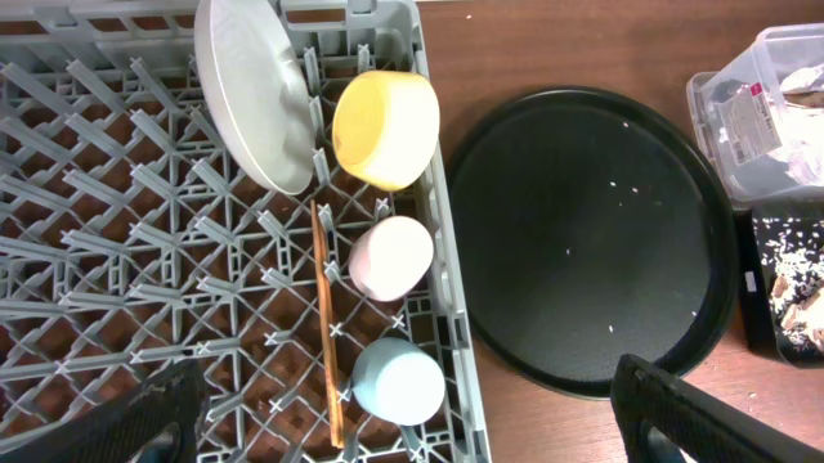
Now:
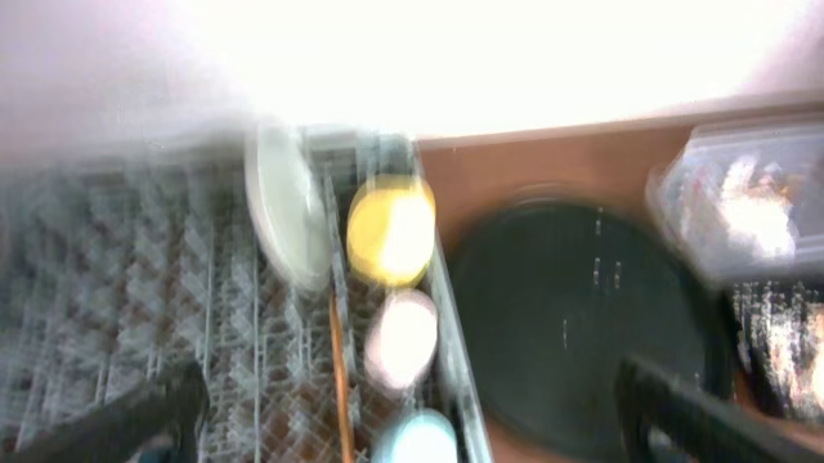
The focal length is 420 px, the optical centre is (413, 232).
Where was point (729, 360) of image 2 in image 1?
[733, 289]
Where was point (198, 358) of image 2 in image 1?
[165, 258]
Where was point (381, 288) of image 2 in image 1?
[372, 189]
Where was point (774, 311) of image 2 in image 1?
[791, 238]
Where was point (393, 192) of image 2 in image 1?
[391, 72]
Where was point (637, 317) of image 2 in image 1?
[649, 236]
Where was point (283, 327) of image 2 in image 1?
[259, 228]
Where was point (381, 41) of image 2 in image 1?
out of view
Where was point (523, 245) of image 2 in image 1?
[537, 145]
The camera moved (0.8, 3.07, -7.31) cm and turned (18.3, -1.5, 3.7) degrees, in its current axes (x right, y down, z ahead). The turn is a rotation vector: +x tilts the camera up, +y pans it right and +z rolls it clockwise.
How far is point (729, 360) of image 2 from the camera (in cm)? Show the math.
In image 1: (733, 289)
Lens distortion: small
With the camera's turn undone = (733, 289) rotated by (-18.3, 1.5, -3.7) degrees = (790, 415)
Shift in x = 790 − 729 = 61 px
Pixels from centre = 790 − 413 = 377 px
Depth = (focal length × move right − pixels from centre × move ahead) / shift = (420 × 0.8 − 377 × (-7.31)) / 61 = (336 − (-2755.87)) / 61 = 3091.87 / 61 = 50.7 cm
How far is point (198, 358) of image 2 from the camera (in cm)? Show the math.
In image 1: (165, 258)
Lens distortion: small
With the camera's turn undone = (165, 258) rotated by (-18.3, 1.5, -3.7) degrees = (167, 416)
Shift in y = 416 − 358 = 58 px
Pixels from centre = 416 − 232 = 184 px
Depth = (focal length × move down − pixels from centre × move ahead) / shift = (420 × 3.07 − 184 × (-7.31)) / 58 = (1289.4 − (-1345.04)) / 58 = 2634.44 / 58 = 45.4 cm
